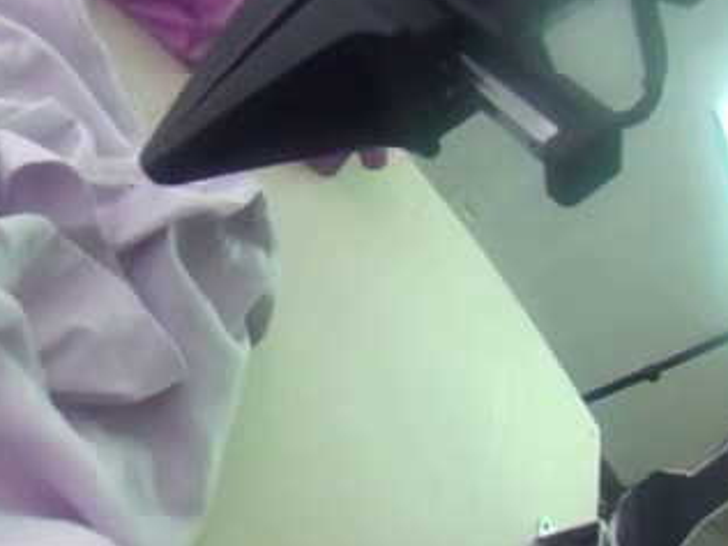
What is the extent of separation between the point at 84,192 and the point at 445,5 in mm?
142

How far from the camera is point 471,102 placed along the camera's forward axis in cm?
22.6

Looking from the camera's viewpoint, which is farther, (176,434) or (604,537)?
(604,537)

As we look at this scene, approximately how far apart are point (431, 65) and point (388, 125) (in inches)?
0.91

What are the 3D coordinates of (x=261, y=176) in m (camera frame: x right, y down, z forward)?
(-0.060, -0.059, 0.480)

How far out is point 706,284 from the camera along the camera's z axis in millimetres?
1699

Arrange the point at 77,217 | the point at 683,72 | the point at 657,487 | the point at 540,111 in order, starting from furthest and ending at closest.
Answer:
the point at 683,72, the point at 657,487, the point at 77,217, the point at 540,111

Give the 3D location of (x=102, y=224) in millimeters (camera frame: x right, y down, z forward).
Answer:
(-94, -19, 279)

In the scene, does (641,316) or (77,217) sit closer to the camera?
(77,217)

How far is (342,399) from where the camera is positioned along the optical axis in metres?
0.438

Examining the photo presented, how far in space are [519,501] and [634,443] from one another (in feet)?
4.751

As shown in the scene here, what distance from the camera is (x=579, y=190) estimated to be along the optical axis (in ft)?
0.662

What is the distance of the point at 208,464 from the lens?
0.296 m

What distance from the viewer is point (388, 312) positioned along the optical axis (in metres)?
0.525

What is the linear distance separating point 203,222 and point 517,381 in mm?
403

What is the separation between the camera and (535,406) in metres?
0.665

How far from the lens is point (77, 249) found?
26.1 centimetres

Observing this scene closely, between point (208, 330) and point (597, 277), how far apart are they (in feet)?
5.449

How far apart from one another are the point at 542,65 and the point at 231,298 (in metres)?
0.172

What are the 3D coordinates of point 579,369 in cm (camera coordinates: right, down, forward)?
(53.4, 21.2, 189.3)

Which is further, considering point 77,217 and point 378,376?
point 378,376

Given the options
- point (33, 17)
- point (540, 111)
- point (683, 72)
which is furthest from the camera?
point (683, 72)

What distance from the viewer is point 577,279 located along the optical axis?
187.3cm
